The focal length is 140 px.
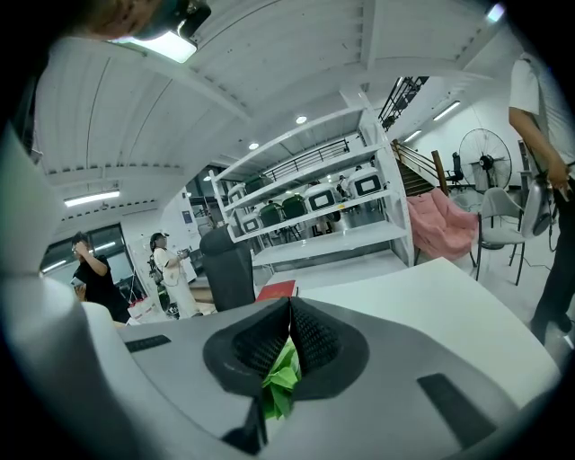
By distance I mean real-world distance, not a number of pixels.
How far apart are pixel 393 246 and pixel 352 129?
166.0 cm

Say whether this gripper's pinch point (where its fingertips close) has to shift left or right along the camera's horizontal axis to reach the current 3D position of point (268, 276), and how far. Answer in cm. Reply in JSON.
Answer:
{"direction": "left", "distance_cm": 39.3}

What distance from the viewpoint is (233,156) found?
18.461 ft

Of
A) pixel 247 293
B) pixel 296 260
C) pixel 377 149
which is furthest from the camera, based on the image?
pixel 296 260

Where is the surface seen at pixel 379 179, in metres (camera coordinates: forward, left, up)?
(1.085, -0.834, 0.474)

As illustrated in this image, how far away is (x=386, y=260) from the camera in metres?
1.513

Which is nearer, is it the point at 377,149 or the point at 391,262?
the point at 377,149

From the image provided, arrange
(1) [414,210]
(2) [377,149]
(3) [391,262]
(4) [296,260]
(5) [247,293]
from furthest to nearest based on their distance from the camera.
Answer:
1. (4) [296,260]
2. (3) [391,262]
3. (1) [414,210]
4. (2) [377,149]
5. (5) [247,293]

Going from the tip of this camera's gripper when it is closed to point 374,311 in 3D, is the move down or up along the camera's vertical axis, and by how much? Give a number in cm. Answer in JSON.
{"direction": "down", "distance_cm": 19.2}

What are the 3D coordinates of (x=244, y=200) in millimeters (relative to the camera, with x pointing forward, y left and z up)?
(1512, 529, 340)

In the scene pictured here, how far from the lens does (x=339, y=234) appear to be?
174.4 centimetres

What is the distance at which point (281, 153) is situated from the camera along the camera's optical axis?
5.091 feet

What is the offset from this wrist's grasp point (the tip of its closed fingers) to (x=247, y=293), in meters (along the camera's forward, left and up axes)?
(0.687, 0.264, -0.351)

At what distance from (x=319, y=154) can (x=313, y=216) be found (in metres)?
6.799

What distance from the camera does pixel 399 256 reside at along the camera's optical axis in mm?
1450

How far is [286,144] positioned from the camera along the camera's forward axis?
135.5 cm

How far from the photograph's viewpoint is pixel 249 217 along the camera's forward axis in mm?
1751

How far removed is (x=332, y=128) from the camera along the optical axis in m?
1.257

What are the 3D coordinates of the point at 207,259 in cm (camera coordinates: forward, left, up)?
(91.5, 61.8, -22.0)

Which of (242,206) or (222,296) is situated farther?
(242,206)

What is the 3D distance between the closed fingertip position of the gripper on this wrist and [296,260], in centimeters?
217.0

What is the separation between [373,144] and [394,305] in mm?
1736

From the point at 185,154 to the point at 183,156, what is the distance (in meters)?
0.070

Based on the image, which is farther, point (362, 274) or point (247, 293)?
point (362, 274)

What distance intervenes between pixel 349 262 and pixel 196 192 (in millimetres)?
5981

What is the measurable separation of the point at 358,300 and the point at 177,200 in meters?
5.394

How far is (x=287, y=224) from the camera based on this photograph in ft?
4.644
